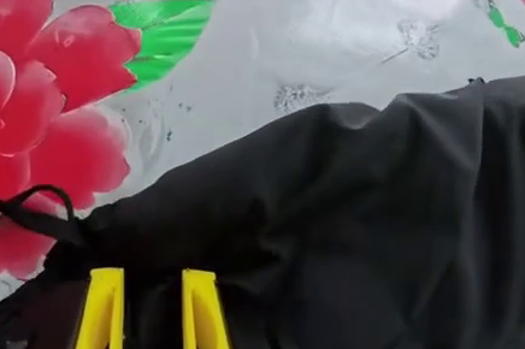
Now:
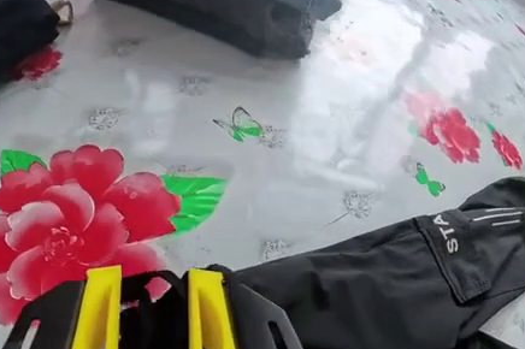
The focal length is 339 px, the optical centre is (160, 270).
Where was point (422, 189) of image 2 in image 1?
[498, 33]
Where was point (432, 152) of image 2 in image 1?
out of view
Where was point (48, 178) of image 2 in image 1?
out of view
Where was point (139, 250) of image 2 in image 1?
[80, 121]
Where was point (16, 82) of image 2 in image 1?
out of view
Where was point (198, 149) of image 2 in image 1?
out of view
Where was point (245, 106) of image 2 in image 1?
out of view
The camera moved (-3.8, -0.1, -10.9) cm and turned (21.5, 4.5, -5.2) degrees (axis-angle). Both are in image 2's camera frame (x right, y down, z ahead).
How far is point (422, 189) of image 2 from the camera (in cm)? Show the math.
In image 1: (498, 33)
Lens distortion: too large to triangulate
Estimated depth ~ 34.7 cm
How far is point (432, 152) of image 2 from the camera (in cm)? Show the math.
In image 1: out of view, so can't triangulate
Estimated depth ~ 36.8 cm
